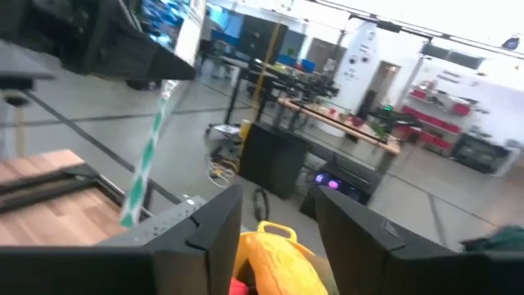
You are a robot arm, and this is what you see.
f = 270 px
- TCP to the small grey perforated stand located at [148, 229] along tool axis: 210 mm
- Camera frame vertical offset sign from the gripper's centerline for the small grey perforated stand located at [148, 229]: down
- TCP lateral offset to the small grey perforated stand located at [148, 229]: left: 167 mm
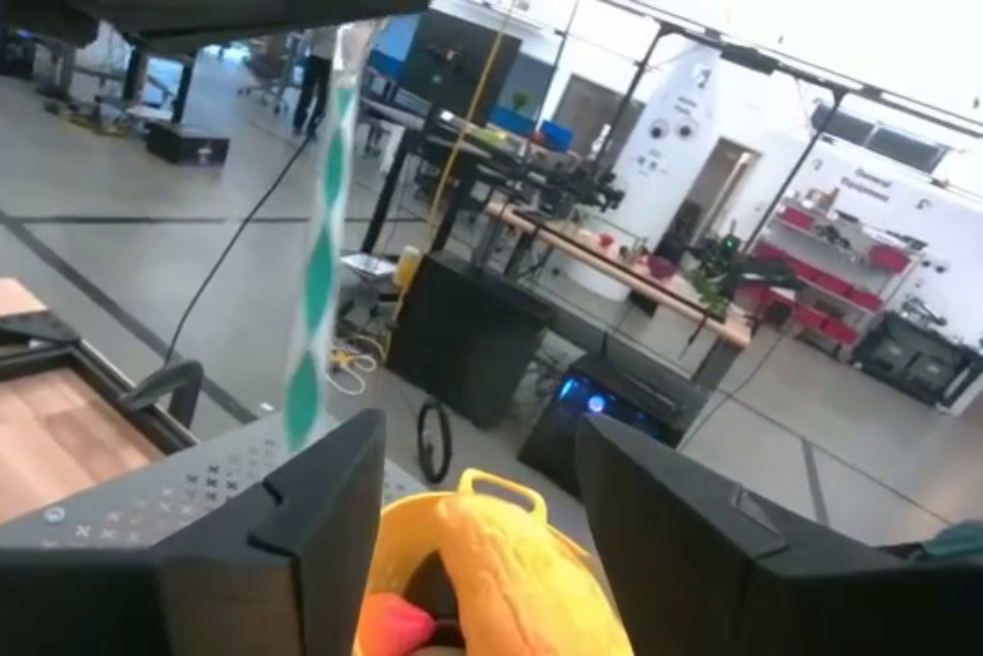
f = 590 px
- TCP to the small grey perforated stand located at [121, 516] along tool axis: 151 mm
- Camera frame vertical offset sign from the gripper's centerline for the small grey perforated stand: down
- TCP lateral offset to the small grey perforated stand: left: 173 mm
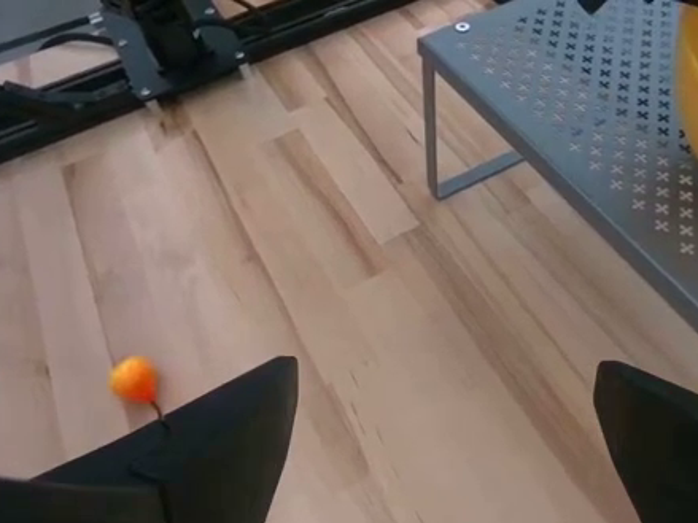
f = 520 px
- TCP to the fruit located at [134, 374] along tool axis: 225 mm
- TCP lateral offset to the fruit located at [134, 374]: left: 206 mm
